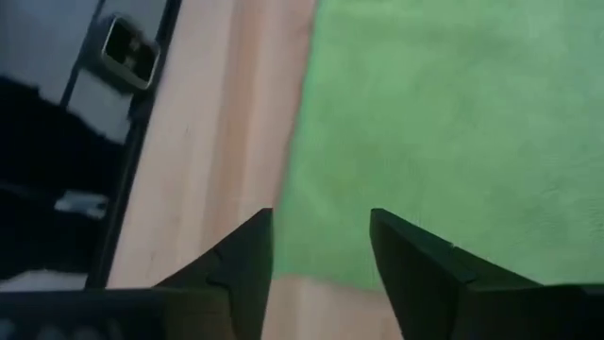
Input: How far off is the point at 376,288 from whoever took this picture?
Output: Around 15.3 cm.
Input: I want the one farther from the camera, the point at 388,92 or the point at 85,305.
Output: The point at 388,92.
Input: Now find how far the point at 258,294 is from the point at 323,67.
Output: Around 17.2 cm.
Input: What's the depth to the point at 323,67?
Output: Around 21.5 cm.
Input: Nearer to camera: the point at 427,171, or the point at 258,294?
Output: The point at 258,294.
